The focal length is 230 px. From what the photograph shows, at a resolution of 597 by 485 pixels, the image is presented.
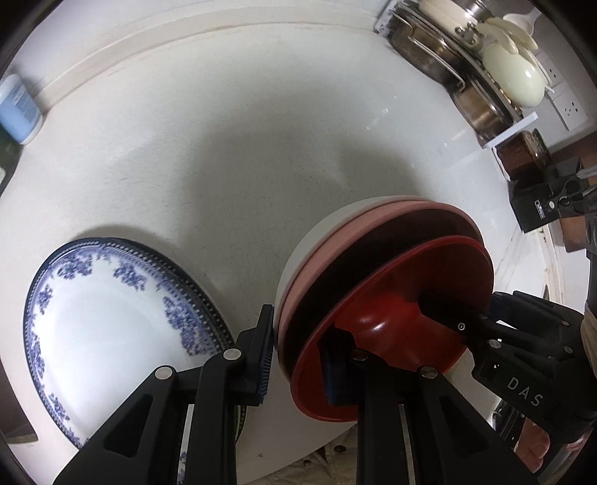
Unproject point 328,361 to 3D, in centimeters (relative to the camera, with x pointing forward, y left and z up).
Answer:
(8.1, -1.2, -4.2)

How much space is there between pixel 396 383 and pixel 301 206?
15.5 cm

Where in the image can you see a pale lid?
(515,78)

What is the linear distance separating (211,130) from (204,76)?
9.7cm

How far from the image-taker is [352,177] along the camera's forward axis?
0.693 ft

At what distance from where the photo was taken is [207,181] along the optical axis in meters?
0.176

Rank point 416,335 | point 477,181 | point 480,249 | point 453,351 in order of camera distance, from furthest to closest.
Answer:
point 477,181
point 416,335
point 453,351
point 480,249

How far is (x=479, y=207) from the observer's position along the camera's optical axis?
0.884 ft

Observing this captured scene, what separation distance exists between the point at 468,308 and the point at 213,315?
6.19 inches

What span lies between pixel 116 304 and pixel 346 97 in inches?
12.93

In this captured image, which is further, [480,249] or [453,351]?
[453,351]

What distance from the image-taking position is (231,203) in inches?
6.99

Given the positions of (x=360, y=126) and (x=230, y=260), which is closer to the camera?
(x=230, y=260)

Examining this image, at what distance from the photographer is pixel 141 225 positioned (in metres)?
0.155

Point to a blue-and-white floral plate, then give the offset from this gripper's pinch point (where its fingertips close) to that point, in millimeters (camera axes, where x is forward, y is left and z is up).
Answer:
(111, 328), offset (1, 147, -25)

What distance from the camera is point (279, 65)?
225 mm

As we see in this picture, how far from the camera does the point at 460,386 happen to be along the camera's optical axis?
19.4cm

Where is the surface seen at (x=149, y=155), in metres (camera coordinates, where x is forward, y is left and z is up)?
(0.166, 0.135, 0.090)

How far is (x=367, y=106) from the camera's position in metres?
0.244
